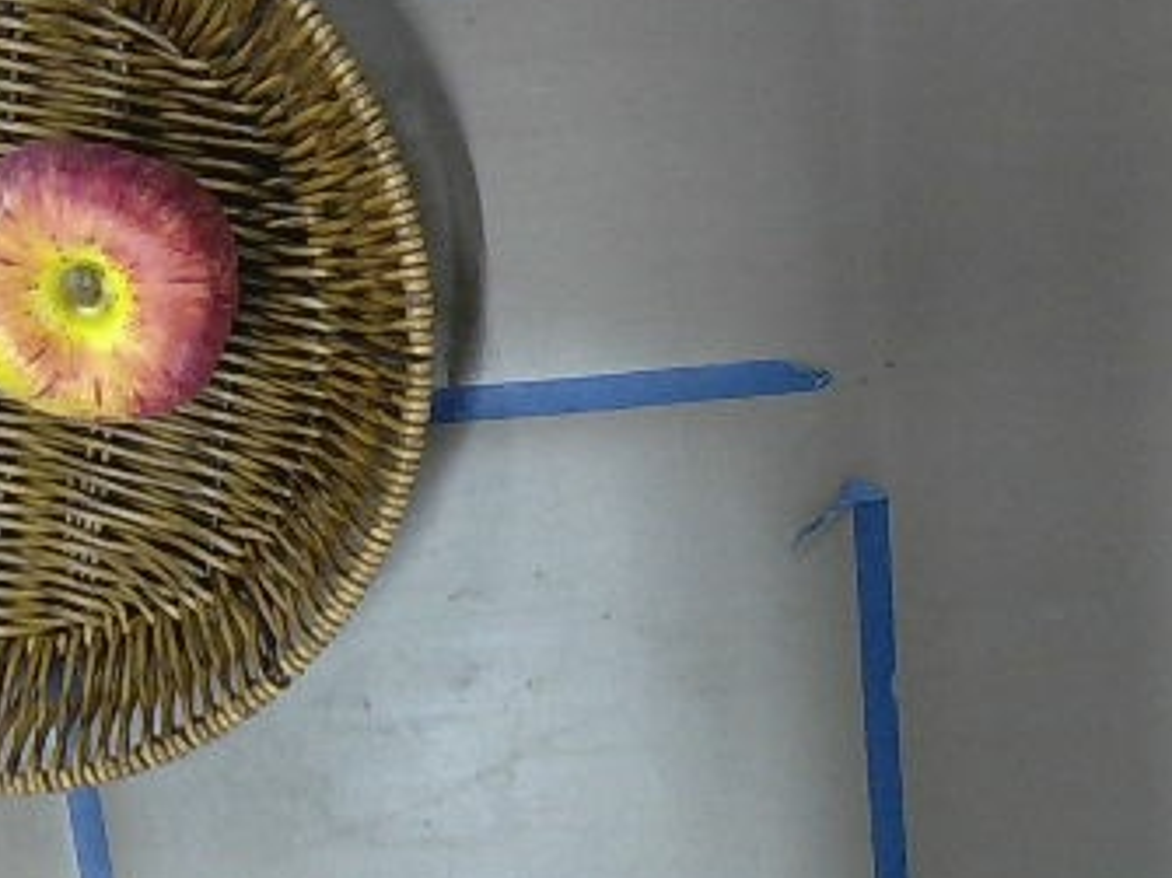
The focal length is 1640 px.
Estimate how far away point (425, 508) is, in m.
0.469
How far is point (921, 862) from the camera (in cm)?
49.4
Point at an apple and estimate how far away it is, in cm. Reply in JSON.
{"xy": [96, 257], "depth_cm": 38.7}
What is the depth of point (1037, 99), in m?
0.434
